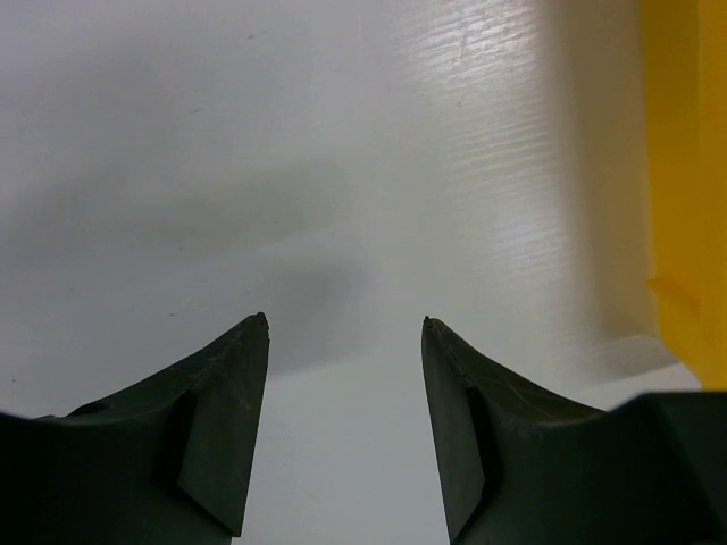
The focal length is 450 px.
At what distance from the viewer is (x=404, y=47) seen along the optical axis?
166 millimetres

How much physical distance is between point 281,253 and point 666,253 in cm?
16.8

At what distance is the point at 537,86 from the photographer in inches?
6.84

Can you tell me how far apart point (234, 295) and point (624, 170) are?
181 mm

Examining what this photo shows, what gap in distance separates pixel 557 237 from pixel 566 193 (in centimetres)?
2.0

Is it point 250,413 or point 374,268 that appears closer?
point 250,413

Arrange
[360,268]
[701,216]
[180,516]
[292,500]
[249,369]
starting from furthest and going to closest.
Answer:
[292,500], [360,268], [701,216], [249,369], [180,516]

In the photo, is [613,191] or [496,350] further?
[496,350]

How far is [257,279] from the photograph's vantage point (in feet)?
0.67

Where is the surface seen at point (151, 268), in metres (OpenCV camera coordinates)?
(-0.097, -0.002, 0.199)

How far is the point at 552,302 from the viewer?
0.706 ft

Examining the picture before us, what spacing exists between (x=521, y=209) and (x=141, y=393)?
16.4cm

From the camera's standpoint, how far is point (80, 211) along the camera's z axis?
18.6 cm

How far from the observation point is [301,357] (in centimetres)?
22.2

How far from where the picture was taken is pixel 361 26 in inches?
6.39

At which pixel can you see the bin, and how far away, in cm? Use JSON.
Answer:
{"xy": [683, 182], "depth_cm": 15.9}

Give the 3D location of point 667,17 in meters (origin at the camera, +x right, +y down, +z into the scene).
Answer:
(0.099, -0.084, 0.145)

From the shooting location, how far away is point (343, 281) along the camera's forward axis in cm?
20.6
